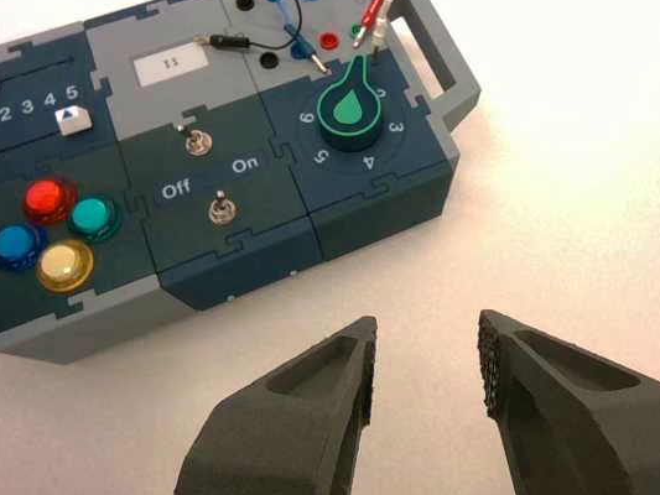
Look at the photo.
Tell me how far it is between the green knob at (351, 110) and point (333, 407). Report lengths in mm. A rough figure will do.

294 millimetres.

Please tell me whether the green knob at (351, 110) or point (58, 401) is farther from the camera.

Point (58, 401).

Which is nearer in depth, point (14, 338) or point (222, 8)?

Point (14, 338).

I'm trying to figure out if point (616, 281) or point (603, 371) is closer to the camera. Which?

Point (603, 371).

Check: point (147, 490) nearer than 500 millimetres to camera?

Yes.

